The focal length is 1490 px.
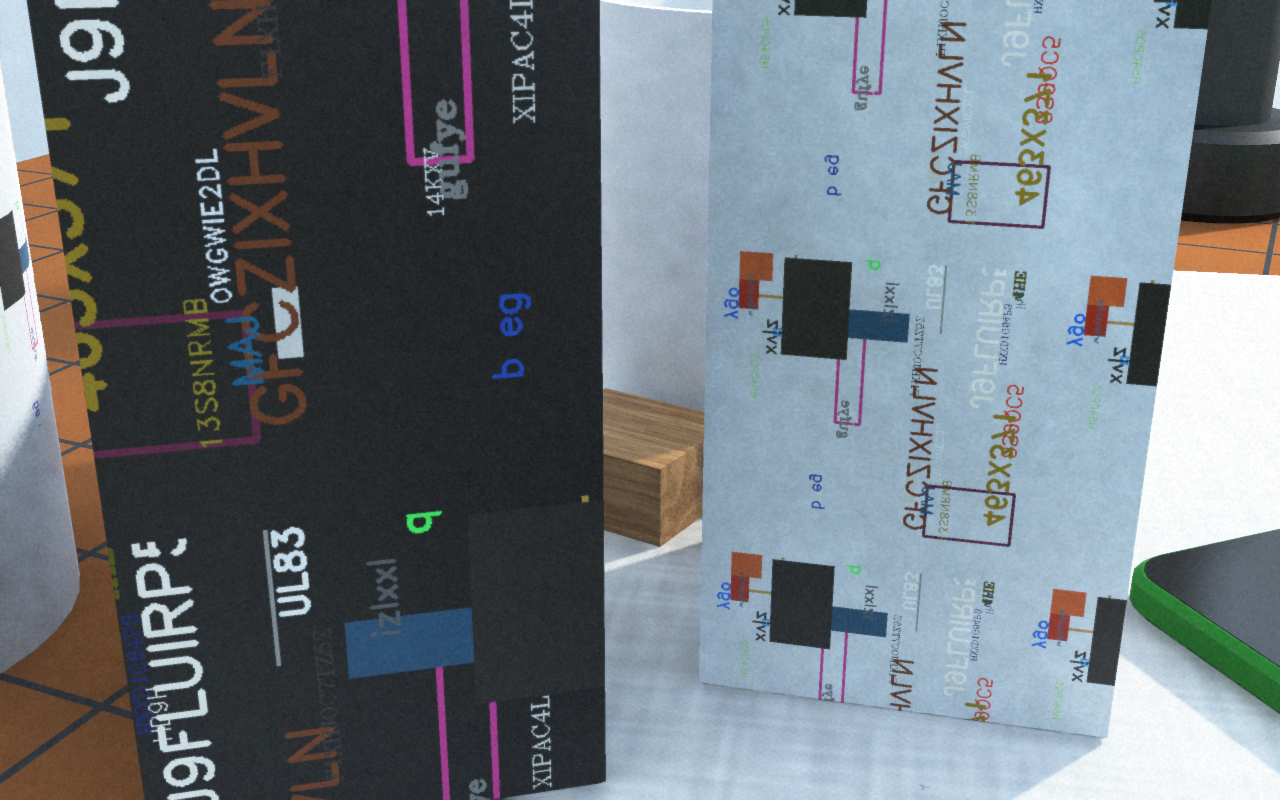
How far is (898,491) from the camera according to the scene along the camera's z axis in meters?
0.24

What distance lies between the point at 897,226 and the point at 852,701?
0.281ft

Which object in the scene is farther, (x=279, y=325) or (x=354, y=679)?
(x=354, y=679)

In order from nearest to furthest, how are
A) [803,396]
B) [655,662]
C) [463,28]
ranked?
[463,28]
[803,396]
[655,662]

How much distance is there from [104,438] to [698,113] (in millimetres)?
161

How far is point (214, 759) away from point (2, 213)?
10.7cm

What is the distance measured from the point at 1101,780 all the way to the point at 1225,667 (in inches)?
1.68

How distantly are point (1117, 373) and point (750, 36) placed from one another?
7.6 cm

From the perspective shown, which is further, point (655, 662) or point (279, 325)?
point (655, 662)

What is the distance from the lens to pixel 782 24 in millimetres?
220

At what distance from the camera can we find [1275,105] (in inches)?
133.27

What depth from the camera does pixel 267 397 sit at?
0.661 feet

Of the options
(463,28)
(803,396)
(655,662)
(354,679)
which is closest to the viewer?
(463,28)

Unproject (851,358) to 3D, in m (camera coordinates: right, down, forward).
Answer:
(0.034, -0.007, 0.237)

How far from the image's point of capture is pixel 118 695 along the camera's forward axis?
265 mm

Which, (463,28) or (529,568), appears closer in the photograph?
(463,28)

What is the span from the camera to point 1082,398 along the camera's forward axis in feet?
0.75

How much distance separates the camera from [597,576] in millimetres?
224

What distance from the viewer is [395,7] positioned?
18.7 cm

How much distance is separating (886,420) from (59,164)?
0.13 metres

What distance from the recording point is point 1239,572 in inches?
11.36

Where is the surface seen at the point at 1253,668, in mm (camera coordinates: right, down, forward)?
(108, 47, 260)

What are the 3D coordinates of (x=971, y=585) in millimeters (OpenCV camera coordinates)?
(55, 31, 246)
